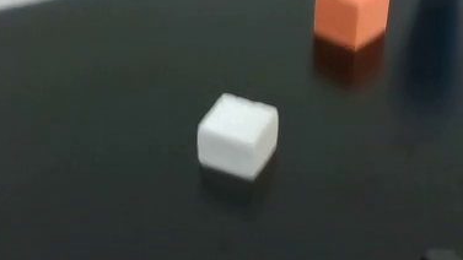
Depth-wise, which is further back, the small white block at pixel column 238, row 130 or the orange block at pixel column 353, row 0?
the orange block

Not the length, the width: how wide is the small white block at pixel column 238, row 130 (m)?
0.045m

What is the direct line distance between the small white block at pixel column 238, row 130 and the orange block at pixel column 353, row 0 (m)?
0.153m

